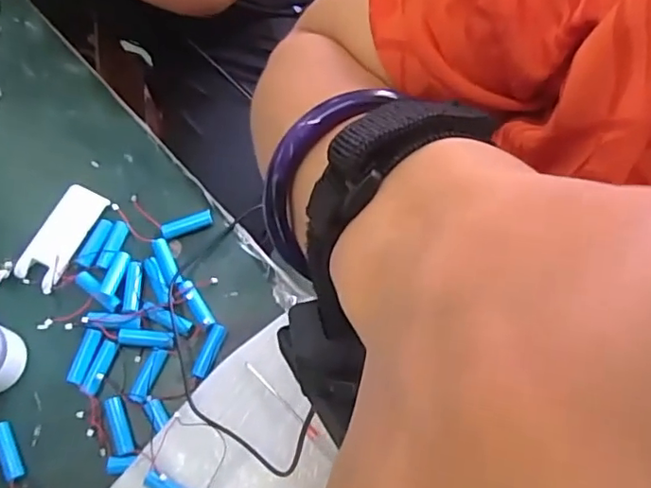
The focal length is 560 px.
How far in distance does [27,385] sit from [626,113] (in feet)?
1.72

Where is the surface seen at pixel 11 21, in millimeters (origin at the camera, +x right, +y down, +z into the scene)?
(-358, -254, 631)

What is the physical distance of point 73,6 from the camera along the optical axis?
2.828 ft

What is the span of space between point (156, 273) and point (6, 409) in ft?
0.58

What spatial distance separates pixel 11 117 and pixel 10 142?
0.03m

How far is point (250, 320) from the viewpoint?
0.52 m

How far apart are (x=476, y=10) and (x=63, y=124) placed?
0.53 meters

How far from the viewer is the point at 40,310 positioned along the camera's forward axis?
0.52 meters

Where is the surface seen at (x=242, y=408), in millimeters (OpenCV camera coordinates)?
(-71, 141, 478)

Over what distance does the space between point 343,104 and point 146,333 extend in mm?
397

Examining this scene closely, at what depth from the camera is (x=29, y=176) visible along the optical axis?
58.0 centimetres

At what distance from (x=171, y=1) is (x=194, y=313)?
0.38m

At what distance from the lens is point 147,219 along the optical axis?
56.0cm

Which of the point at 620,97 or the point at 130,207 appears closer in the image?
the point at 620,97

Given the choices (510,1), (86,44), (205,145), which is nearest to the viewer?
(510,1)

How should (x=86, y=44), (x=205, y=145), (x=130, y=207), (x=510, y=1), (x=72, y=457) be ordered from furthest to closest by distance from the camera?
(x=86, y=44) → (x=205, y=145) → (x=130, y=207) → (x=72, y=457) → (x=510, y=1)

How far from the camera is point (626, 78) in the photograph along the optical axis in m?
0.14

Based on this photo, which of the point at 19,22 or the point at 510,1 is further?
the point at 19,22

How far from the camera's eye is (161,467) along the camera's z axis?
452 mm

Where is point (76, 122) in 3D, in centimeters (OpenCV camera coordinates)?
(-26.7, -13.0, 59.2)

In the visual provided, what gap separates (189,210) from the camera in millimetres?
559

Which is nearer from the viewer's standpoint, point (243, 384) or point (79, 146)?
point (243, 384)

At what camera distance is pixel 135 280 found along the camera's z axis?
0.52 meters
